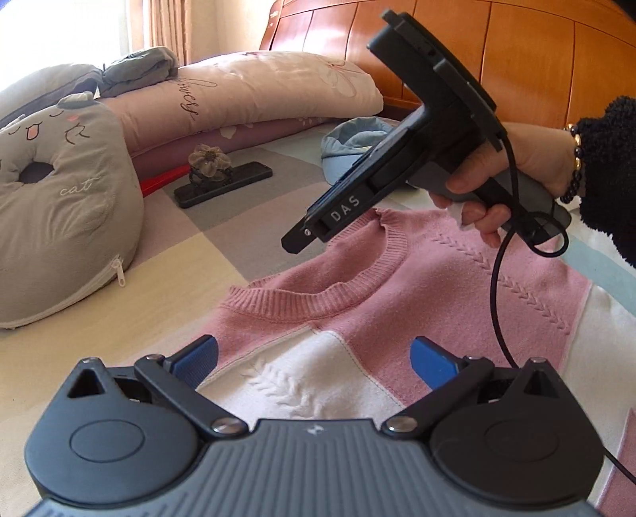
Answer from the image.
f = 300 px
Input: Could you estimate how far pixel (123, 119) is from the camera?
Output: The depth is 38.7 centimetres.
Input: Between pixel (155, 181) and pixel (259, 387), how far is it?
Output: I'd say 46.1 centimetres.
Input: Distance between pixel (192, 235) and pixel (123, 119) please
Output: Around 28.5 centimetres.
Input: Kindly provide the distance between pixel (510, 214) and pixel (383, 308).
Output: I get 12.5 centimetres.
